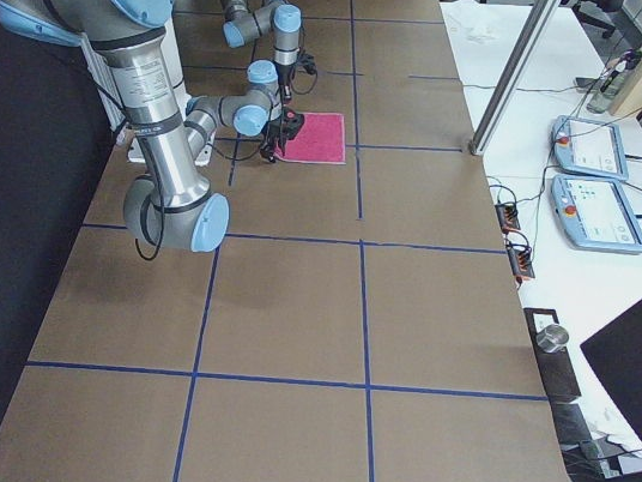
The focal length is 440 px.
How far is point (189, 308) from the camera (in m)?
1.119
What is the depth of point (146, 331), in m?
1.085
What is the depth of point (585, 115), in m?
1.716
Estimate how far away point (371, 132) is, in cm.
150.5
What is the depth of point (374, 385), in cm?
100.8
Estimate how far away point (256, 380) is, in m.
1.014
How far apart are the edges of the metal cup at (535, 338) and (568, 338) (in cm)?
7.5
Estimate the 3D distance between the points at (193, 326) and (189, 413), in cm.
20.7
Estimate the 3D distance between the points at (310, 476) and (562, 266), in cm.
97.3
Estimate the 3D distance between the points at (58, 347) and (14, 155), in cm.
47.2
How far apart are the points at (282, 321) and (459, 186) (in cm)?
71.5
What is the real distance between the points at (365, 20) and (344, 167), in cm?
92.1
